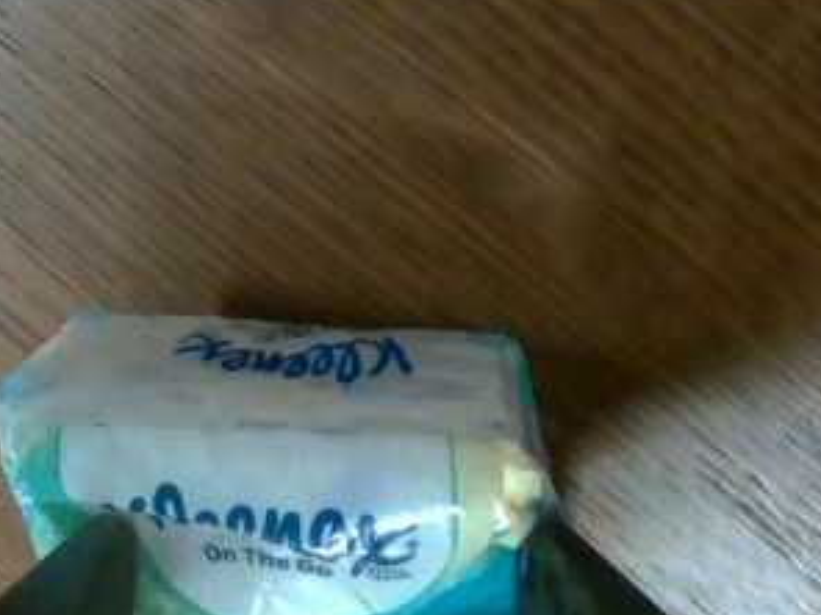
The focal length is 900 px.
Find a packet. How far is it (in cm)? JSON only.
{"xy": [312, 455], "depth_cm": 8.1}
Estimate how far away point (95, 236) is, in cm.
11.6
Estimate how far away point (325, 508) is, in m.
0.081
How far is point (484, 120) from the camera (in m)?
0.091
